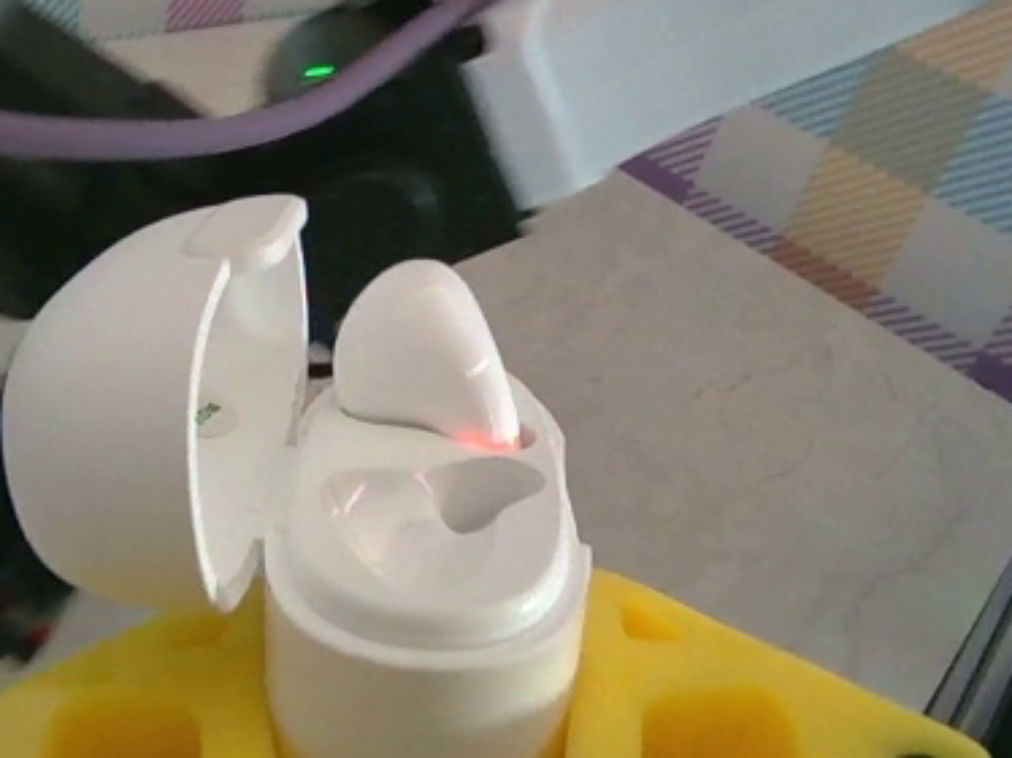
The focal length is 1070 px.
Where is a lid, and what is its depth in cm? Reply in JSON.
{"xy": [158, 374], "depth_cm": 6.7}
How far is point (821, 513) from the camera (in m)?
0.573
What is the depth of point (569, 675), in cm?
6.5
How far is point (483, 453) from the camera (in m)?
0.076
